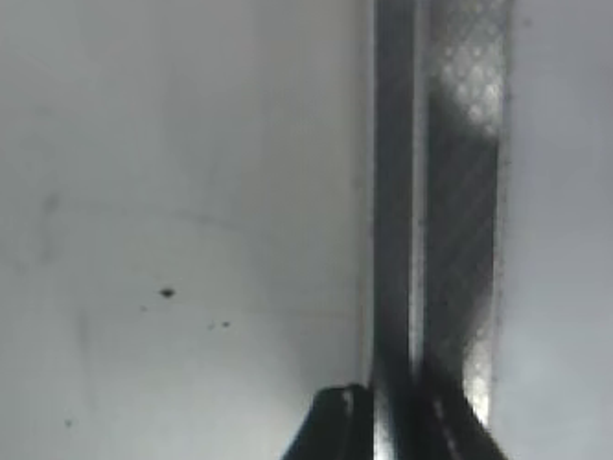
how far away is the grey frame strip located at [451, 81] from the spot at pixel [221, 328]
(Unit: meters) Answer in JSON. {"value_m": 0.045}
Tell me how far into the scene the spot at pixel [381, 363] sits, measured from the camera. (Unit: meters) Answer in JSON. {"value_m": 0.122}
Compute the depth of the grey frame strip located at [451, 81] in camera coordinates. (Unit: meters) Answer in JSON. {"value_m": 0.109}
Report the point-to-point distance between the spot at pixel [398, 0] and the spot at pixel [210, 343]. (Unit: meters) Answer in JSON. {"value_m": 0.052}
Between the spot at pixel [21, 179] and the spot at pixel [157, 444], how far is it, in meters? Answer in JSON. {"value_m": 0.042}
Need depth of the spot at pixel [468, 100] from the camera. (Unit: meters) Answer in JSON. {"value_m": 0.110}
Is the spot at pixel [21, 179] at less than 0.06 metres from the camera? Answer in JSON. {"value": false}
